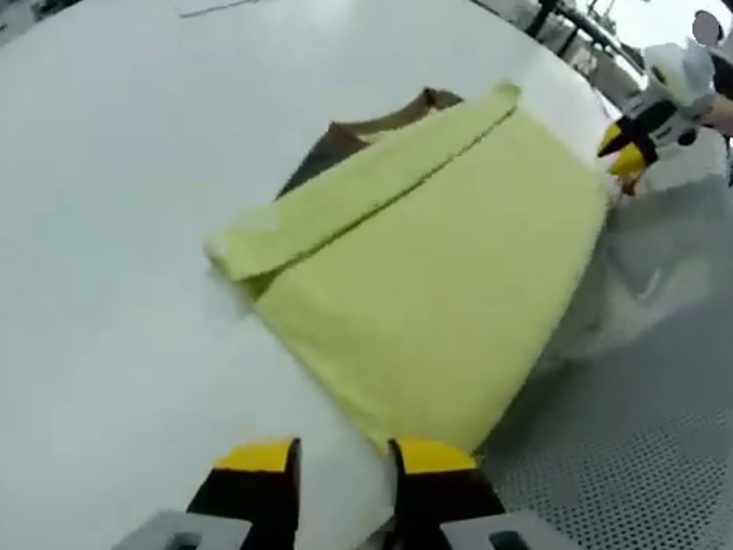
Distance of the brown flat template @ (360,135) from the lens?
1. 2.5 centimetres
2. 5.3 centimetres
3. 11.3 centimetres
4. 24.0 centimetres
4. 24.0 centimetres
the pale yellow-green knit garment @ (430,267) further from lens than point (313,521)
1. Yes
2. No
1. Yes
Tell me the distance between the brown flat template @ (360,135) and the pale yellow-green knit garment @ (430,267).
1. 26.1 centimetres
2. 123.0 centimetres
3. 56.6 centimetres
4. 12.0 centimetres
4. 12.0 centimetres
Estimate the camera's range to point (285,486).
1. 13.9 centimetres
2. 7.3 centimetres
2. 7.3 centimetres
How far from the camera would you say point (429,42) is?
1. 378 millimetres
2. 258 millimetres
1. 378 millimetres
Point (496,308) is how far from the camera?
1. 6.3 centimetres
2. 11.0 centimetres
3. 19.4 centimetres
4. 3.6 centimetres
3. 19.4 centimetres
